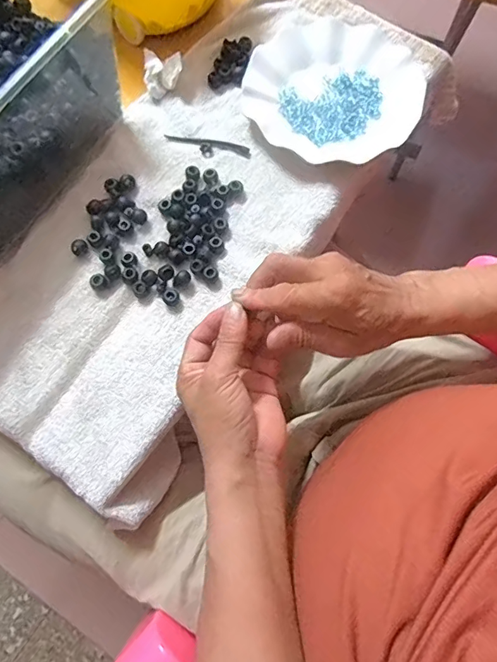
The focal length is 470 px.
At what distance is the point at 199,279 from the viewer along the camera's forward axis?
1.459 ft

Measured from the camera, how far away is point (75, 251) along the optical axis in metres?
0.451

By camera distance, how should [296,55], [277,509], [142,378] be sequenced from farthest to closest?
[296,55] → [142,378] → [277,509]

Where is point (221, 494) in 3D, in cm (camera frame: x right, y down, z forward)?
(-1.9, 11.7, 32.8)

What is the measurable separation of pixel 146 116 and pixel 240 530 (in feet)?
1.401

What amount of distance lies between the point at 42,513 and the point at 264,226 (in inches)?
13.53

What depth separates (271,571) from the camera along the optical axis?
0.316 metres

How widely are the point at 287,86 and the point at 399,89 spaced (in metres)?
0.119

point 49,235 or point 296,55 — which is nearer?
point 49,235

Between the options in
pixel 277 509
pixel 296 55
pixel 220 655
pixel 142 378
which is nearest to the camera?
pixel 220 655

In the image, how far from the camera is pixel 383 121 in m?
0.498

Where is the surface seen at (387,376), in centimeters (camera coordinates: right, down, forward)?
(13.9, 4.6, 46.4)

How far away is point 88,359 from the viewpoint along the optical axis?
0.423 metres

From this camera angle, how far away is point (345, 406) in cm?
45.4

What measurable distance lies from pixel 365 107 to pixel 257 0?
0.196m

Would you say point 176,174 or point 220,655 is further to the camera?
point 176,174

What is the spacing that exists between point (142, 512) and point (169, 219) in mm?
275

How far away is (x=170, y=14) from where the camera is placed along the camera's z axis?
0.516 m

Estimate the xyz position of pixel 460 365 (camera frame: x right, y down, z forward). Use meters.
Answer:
(0.208, 0.035, 0.459)

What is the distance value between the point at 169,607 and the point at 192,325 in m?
0.249

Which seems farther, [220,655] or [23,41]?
[23,41]

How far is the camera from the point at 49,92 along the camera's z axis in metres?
0.434

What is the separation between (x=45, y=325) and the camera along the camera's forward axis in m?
0.435
